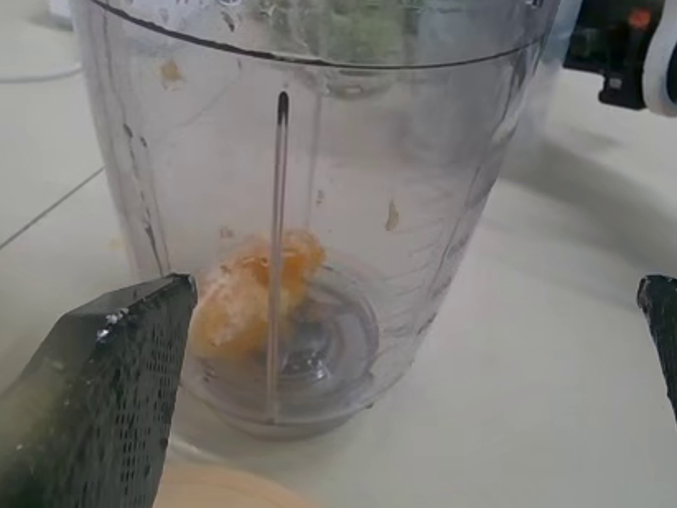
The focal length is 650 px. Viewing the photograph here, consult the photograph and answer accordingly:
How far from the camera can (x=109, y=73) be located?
0.140 meters

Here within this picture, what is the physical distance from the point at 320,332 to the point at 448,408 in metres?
0.092

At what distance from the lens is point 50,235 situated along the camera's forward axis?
319mm

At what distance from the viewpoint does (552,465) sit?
0.810 feet

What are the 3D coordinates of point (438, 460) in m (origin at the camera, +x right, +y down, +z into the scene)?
(0.038, 0.079, 0.244)

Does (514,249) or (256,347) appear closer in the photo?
(256,347)

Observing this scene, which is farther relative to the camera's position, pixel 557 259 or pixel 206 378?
pixel 557 259

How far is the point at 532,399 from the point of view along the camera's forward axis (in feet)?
0.888

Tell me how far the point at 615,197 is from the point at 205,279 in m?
0.314

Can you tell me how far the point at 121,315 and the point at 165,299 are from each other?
1.3cm

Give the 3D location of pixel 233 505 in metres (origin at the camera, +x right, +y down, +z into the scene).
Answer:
(-0.033, 0.078, 0.201)

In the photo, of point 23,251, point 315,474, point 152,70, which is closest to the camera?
point 152,70

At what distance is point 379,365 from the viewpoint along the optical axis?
0.767ft

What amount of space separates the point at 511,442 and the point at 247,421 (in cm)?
10.4

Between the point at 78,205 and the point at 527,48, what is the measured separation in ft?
0.852

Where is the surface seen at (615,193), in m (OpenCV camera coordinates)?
(0.178, -0.039, 0.408)

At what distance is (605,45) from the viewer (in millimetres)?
379

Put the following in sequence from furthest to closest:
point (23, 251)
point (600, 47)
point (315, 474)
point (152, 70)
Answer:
point (600, 47) → point (23, 251) → point (315, 474) → point (152, 70)

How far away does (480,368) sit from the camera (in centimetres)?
28.1

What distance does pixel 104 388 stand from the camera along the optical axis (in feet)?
0.217

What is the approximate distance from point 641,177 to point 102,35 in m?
0.390

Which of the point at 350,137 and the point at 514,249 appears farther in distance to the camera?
the point at 514,249

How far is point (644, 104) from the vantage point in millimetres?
371
